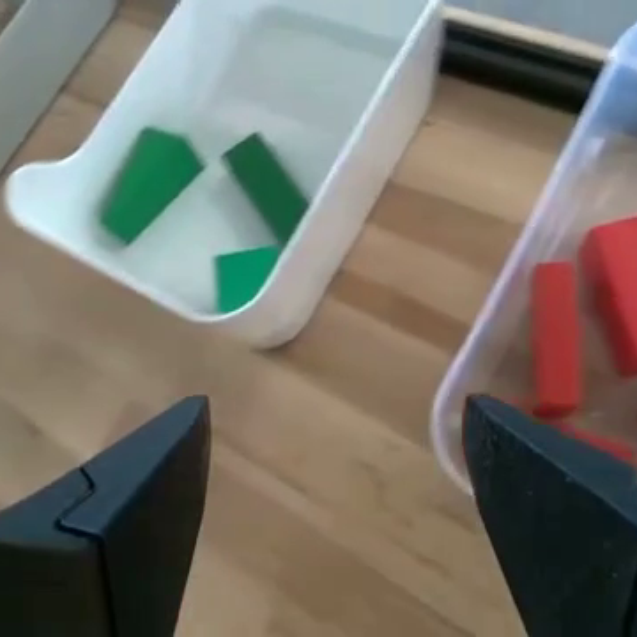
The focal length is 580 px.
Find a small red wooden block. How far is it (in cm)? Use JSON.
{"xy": [554, 275], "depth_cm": 23.9}
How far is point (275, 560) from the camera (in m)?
0.265
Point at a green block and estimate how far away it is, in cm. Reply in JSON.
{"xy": [161, 167], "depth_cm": 30.9}
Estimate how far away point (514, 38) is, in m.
0.299
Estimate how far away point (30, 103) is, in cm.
36.1
